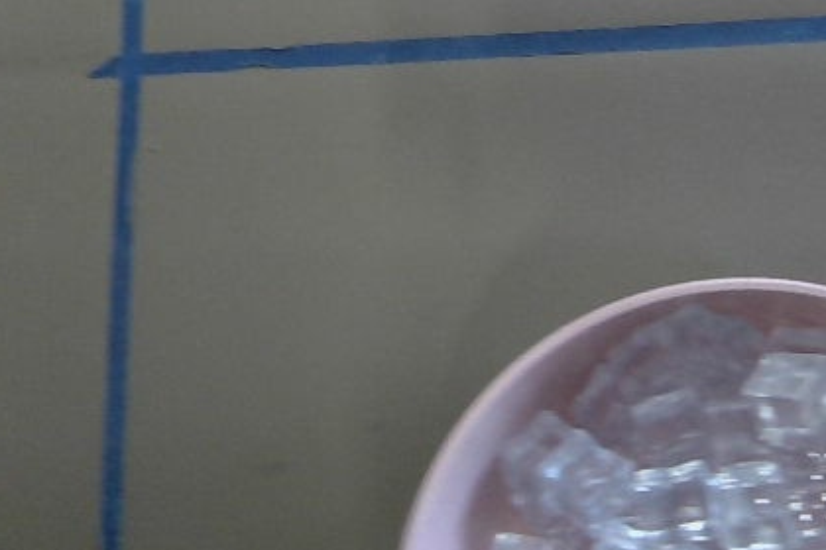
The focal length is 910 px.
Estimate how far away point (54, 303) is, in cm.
39.4
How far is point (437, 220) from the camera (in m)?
0.372
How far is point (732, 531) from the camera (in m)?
0.290
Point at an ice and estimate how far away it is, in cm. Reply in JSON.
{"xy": [789, 387], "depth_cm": 28.2}
